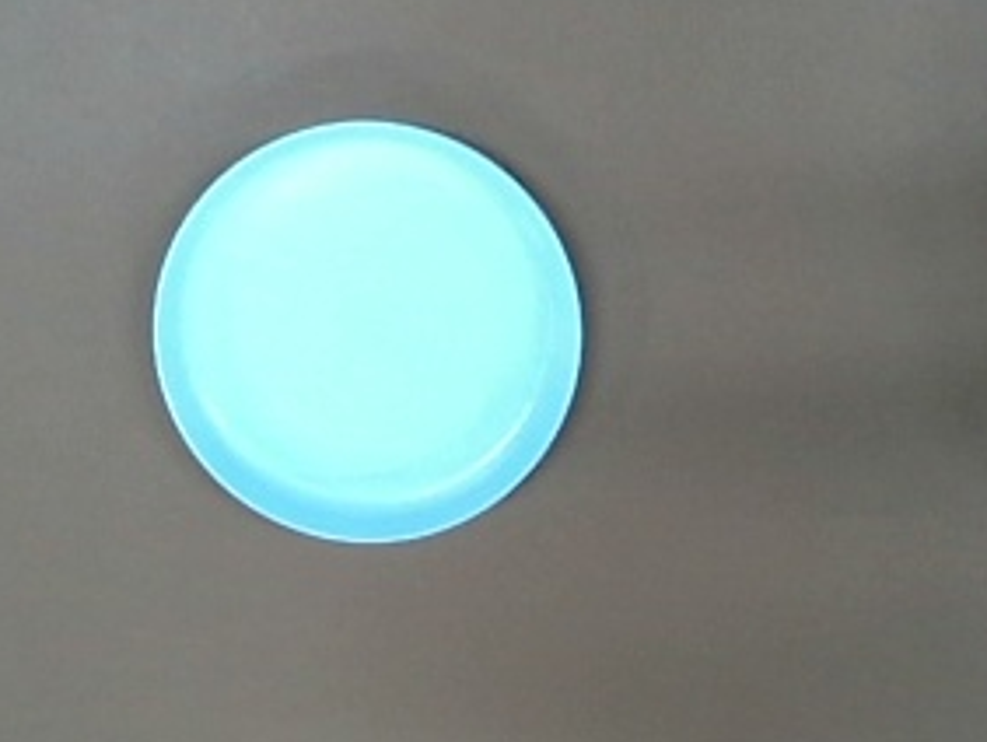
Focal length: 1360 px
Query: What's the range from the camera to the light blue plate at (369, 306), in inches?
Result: 23.7in
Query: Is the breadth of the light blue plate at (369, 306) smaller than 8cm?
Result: no
